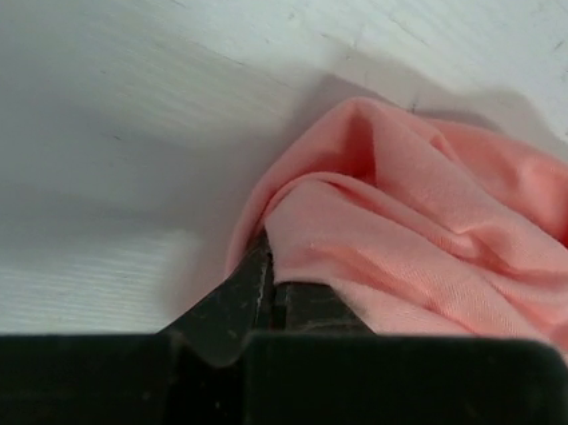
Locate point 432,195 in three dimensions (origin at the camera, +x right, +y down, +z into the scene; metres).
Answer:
(0.039, -0.005, 0.137)

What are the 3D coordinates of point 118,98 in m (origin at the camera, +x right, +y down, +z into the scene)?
(-0.038, -0.026, 0.120)

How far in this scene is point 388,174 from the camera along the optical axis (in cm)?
14.0

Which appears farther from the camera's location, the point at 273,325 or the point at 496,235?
the point at 496,235

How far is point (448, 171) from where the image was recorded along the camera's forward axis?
13.9cm

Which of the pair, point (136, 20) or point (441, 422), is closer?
point (441, 422)

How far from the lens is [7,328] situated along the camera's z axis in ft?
0.48

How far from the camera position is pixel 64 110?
0.12 meters

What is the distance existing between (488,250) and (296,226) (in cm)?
5.7

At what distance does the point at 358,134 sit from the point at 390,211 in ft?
0.08

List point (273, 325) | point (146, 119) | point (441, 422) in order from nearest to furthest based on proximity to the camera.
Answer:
point (441, 422)
point (273, 325)
point (146, 119)

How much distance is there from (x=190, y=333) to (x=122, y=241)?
0.07m

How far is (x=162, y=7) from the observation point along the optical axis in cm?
11.2

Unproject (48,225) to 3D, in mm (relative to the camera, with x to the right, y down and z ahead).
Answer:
(-58, 3, 133)

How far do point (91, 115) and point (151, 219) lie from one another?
35 mm

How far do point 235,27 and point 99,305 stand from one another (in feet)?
0.29

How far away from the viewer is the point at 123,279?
0.500 feet

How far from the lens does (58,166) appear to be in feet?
0.41

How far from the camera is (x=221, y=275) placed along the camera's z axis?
0.547 ft

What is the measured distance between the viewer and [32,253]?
13.6 cm

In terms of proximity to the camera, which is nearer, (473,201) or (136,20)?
(136,20)

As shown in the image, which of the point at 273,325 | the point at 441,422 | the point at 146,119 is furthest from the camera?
the point at 146,119

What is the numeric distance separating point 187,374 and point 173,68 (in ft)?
0.30
